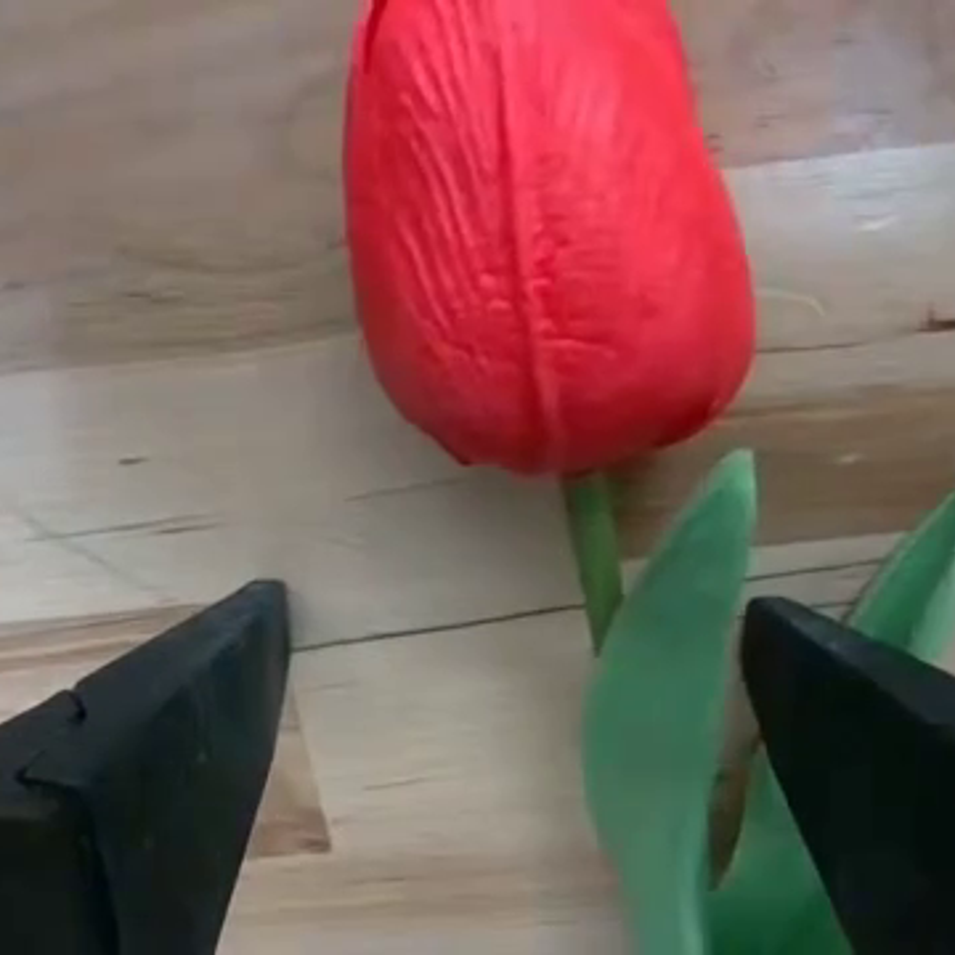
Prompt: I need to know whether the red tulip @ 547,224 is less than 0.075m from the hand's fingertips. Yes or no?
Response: Yes

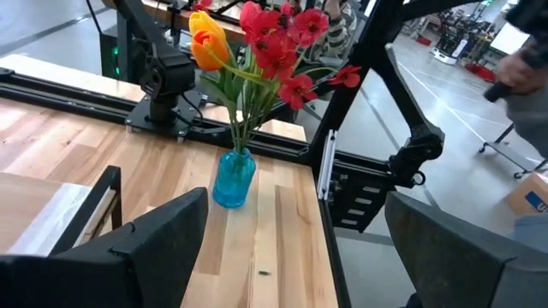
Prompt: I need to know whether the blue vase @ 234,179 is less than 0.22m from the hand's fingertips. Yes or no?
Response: No

